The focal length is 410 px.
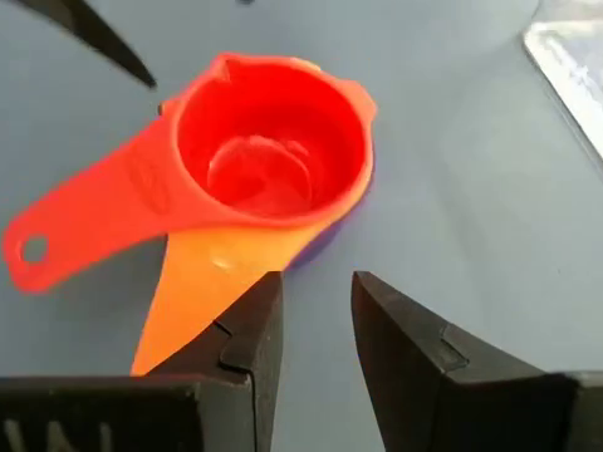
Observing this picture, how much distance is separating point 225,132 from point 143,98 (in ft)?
0.25

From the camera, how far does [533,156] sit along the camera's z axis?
0.848 ft

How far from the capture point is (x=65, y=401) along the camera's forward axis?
3.3 centimetres

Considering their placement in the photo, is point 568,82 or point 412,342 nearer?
point 412,342

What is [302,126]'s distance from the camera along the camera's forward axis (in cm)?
18.5

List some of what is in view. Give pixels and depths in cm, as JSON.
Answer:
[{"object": "orange cup", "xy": [202, 295], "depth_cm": 14.6}]

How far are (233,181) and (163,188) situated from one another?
4.8 cm

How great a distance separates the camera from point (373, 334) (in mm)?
88

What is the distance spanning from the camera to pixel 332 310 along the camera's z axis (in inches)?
7.64

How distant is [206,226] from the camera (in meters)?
0.15

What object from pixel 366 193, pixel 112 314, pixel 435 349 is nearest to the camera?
pixel 435 349

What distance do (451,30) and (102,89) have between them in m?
0.25

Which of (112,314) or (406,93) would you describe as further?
(406,93)

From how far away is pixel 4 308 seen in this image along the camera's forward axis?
0.561ft

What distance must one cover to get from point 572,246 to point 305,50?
20.1 cm

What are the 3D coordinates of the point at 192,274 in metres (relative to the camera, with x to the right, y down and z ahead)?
(-0.039, 0.018, 0.147)

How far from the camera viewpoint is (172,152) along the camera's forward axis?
0.497 ft

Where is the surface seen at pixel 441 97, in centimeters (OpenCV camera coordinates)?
(9.2, -8.5, 27.0)
